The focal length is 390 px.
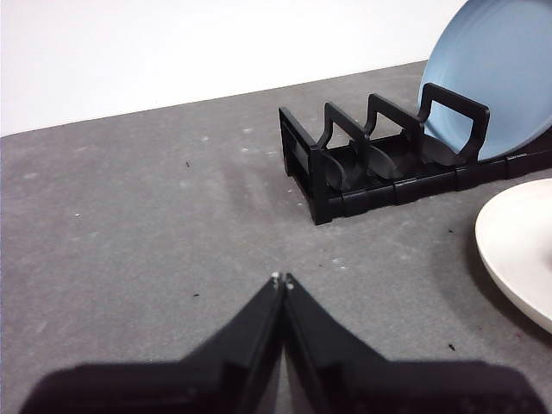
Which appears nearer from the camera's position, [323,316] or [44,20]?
[323,316]

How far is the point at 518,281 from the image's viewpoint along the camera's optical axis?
27.6 centimetres

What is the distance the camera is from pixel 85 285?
32.7 cm

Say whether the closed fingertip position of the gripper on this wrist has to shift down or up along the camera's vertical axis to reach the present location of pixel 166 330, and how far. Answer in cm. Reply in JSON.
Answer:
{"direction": "down", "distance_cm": 6.0}

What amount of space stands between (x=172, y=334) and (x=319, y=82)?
613mm

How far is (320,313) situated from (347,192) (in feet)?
0.91

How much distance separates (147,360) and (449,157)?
1.085 ft

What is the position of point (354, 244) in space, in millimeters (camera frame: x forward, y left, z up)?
(337, -62, -32)

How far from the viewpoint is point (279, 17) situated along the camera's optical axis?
0.71 m

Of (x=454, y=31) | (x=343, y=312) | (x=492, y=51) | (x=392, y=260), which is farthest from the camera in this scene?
(x=454, y=31)

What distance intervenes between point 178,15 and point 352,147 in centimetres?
43.4

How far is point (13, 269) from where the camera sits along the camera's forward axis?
355 millimetres

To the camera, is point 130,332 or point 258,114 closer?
point 130,332

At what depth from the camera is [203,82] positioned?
73.9 centimetres

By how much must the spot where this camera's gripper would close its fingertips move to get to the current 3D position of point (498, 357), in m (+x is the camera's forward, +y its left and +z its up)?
(0.101, -0.128, -0.062)

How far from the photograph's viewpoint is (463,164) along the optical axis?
1.265 feet

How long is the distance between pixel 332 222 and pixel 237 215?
3.79 inches

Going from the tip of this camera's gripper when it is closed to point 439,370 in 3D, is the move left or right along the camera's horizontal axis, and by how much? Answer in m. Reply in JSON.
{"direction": "right", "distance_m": 0.022}

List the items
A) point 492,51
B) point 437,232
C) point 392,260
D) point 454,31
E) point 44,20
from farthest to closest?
point 44,20 → point 454,31 → point 492,51 → point 437,232 → point 392,260

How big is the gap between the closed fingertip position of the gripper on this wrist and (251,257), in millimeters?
206

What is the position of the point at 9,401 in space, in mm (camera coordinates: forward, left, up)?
(242, 170, -121)

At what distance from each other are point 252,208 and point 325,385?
341 millimetres

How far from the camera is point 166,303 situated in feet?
0.98

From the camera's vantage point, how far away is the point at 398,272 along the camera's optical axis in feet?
0.99

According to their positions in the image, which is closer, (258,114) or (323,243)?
(323,243)

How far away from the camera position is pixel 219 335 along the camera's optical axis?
0.291 ft

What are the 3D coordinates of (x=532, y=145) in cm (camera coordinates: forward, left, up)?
(39.3, -25.0, 6.2)
